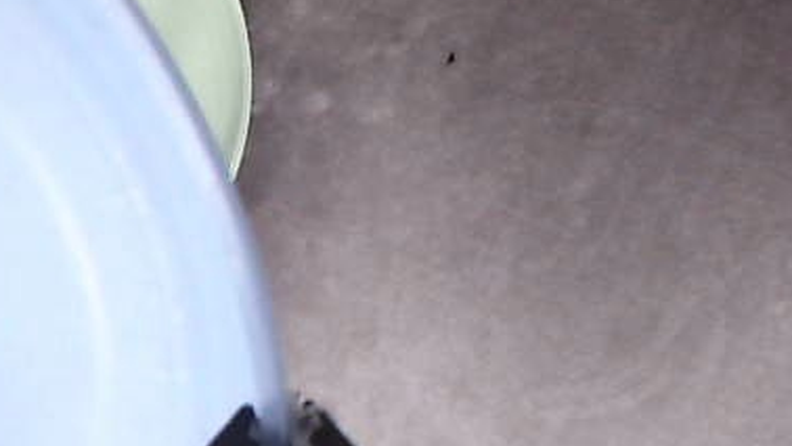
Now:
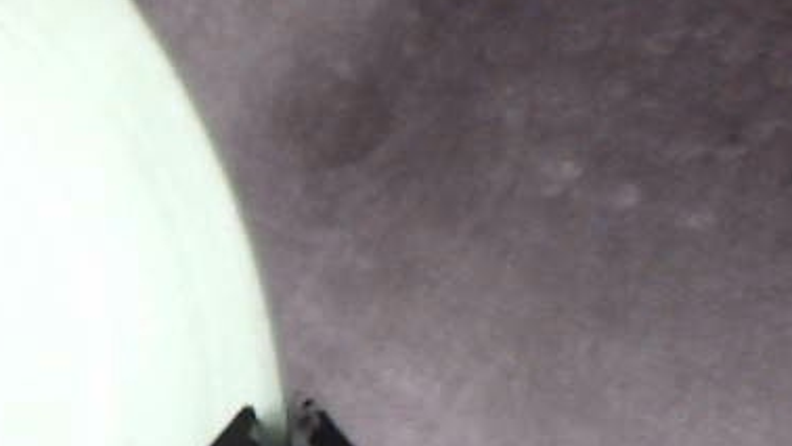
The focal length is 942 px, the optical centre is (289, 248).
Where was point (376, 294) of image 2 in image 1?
hidden
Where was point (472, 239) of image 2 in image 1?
hidden
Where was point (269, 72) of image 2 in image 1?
hidden
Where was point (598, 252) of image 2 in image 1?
[303, 157]
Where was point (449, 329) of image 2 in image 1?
hidden
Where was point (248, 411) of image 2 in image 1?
on the gripper
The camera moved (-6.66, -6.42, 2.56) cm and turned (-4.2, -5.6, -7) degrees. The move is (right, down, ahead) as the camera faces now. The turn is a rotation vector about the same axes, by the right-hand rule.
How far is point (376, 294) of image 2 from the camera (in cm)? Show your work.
In image 1: hidden, so can't triangulate
Depth ≈ 39.7 cm
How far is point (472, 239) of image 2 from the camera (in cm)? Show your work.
In image 1: hidden, so can't triangulate
Depth ≈ 37.8 cm
